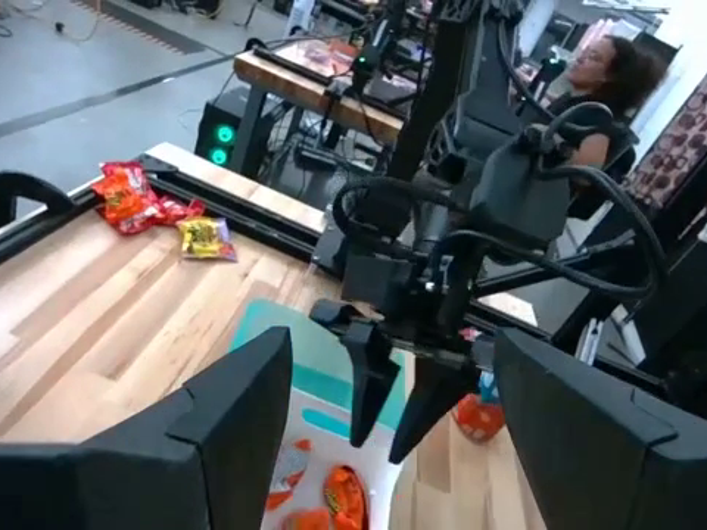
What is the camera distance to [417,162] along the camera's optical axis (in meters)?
0.62

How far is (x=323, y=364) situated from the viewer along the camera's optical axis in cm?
56.8

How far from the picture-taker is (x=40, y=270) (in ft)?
1.74

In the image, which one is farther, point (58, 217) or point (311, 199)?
point (311, 199)

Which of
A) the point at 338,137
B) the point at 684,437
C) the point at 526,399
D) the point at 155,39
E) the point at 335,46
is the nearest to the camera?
the point at 684,437

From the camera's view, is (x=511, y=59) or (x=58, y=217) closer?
(x=511, y=59)

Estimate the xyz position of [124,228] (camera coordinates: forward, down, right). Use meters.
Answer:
(0.636, -0.048, -0.306)

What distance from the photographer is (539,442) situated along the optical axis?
0.09m

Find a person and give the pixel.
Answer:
(604, 74)

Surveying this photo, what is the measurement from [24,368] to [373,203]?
44.2cm

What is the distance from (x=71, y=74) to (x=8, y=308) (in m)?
3.31

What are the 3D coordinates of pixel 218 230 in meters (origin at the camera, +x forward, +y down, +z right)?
(0.690, -0.050, -0.194)

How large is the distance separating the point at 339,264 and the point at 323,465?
347 mm

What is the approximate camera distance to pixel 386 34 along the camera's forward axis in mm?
1753

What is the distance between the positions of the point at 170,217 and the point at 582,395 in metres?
0.68

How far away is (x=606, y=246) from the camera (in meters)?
0.67

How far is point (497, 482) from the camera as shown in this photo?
53.4 centimetres

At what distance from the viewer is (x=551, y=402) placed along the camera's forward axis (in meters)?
0.08
